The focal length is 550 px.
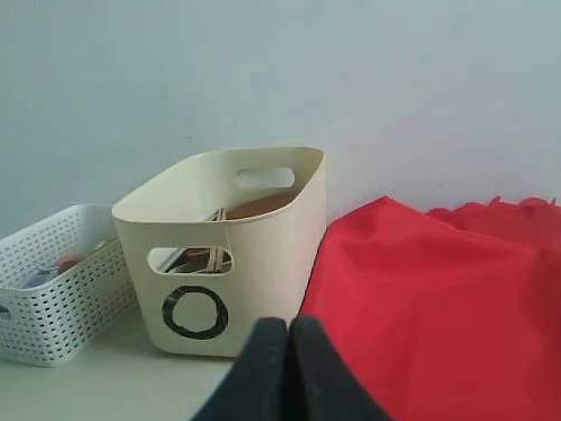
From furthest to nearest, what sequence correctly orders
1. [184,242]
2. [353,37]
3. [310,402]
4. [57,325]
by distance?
[353,37] → [57,325] → [184,242] → [310,402]

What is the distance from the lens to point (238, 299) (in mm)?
489

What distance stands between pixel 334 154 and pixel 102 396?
371 millimetres

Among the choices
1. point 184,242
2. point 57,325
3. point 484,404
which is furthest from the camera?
point 57,325

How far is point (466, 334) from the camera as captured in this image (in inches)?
19.38

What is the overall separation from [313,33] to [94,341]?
40.6cm

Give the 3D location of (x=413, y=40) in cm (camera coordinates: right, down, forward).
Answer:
(14.6, -18.7, 61.1)

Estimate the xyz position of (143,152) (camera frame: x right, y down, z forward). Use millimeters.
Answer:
(-175, -74, 714)

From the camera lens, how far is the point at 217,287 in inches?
19.13

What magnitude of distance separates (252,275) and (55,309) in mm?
194

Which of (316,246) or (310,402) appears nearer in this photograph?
(310,402)

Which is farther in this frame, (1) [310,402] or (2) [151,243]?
(2) [151,243]

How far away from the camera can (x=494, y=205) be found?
0.65 m

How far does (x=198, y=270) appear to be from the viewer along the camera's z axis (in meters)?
0.51

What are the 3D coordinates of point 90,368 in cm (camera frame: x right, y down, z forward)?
(-17.7, 14.7, 52.6)

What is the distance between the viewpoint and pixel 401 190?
0.68 m

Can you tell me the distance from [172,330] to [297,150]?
10.39 inches

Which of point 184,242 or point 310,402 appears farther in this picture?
point 184,242

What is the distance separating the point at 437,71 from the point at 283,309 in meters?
0.32

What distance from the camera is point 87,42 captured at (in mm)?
672

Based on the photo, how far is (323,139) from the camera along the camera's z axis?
0.67 metres

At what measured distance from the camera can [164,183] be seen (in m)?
0.60

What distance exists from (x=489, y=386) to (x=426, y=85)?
1.117 ft
